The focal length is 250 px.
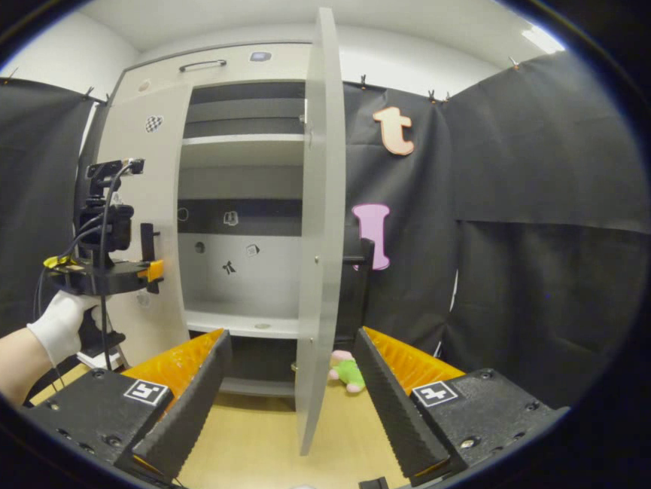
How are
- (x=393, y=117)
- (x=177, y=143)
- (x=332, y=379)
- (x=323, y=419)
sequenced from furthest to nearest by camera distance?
1. (x=393, y=117)
2. (x=332, y=379)
3. (x=323, y=419)
4. (x=177, y=143)

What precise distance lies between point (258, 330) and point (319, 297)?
0.379m

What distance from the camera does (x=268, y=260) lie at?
31.41 inches

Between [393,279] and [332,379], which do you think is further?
[393,279]

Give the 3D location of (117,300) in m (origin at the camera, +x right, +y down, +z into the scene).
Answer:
(-0.474, 0.153, 0.390)

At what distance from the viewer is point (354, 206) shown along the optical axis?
998mm

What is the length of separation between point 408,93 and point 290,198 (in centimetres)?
96.7

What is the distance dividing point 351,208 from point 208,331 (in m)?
0.755

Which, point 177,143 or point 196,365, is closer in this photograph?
point 196,365

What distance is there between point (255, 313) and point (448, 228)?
3.123 ft

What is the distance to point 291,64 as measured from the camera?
38.6cm

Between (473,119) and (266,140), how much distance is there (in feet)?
3.334

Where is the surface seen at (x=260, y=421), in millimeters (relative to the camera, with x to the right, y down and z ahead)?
(-160, 582, 500)

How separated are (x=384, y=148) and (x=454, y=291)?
866 mm

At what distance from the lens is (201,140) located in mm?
394

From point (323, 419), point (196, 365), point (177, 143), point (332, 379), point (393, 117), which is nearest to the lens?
point (196, 365)

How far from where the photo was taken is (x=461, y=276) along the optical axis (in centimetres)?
103.0

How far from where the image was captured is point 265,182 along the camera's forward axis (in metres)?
0.723

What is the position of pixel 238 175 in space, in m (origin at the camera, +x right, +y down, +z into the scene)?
(-0.272, -0.250, 0.708)

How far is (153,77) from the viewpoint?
33.2 centimetres

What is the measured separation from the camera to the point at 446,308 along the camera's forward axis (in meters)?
1.118

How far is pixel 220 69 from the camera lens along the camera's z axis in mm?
365

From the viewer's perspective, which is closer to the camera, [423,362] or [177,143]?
[423,362]
